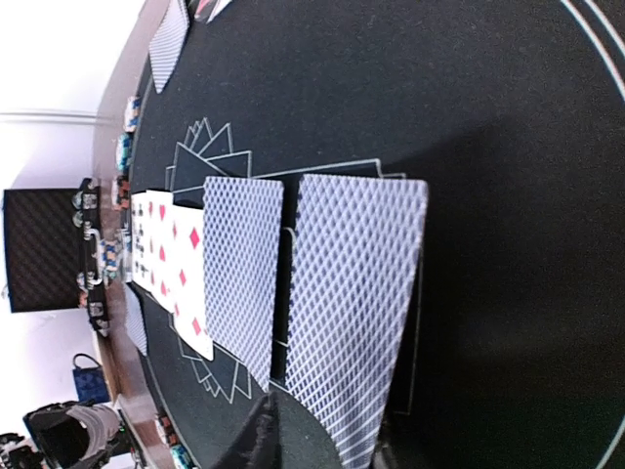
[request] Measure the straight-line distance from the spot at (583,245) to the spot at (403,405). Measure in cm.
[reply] About 6.4 centimeters
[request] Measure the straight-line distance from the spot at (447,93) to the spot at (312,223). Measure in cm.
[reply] About 5.6 centimeters
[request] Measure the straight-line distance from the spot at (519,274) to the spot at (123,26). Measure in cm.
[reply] About 57.5 centimeters
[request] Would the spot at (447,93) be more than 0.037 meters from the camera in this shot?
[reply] Yep
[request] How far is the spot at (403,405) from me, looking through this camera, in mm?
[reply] About 84 millimeters
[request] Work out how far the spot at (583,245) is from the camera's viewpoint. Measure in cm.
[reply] About 5.2 centimeters
